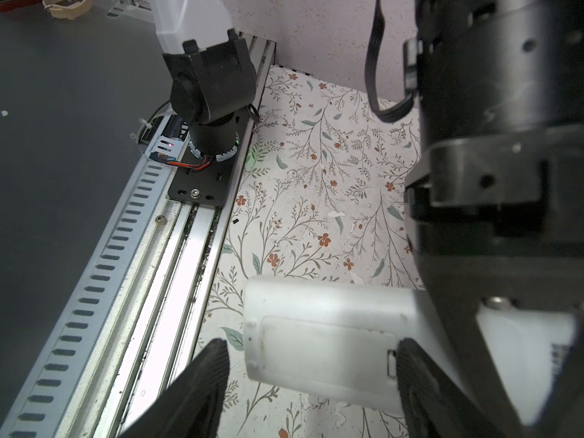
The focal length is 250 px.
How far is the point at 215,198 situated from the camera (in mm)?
336

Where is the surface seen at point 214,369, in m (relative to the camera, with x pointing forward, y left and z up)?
(0.086, 0.025, -0.047)

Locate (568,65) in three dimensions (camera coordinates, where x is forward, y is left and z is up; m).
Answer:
(0.055, -0.070, 0.036)

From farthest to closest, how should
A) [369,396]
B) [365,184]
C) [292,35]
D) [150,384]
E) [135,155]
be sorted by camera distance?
1. [292,35]
2. [365,184]
3. [135,155]
4. [150,384]
5. [369,396]

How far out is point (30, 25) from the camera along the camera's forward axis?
1.408ft

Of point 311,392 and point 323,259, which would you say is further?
point 323,259

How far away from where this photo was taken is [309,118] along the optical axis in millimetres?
453

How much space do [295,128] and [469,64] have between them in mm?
386

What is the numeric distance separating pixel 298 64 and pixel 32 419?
25.80 inches

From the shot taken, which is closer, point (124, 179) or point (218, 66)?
point (218, 66)

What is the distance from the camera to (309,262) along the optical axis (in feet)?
1.074

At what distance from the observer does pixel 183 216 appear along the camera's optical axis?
0.326 metres

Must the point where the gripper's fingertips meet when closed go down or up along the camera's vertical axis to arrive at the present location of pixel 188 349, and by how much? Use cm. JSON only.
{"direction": "down", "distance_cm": 7.7}

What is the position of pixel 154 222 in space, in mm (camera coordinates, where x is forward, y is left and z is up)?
(314, 165, -3)

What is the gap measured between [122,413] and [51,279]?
14.6 cm

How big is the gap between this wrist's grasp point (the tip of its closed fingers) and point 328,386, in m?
0.025

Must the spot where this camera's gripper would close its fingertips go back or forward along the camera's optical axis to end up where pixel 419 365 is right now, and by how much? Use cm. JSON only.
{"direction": "back", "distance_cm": 2.1}

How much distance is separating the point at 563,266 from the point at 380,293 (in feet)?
0.189

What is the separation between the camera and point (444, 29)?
0.073 meters

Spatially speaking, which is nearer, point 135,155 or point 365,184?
point 135,155

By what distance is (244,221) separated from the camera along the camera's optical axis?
0.338 metres

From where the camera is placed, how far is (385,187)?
16.14 inches

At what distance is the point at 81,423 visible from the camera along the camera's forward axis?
0.230 metres

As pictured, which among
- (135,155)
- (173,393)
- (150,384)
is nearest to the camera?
(173,393)

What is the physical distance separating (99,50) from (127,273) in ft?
1.241

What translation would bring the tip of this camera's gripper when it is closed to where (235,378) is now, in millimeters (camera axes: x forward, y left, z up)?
(164, 63, -104)

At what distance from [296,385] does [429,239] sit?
8.8 cm
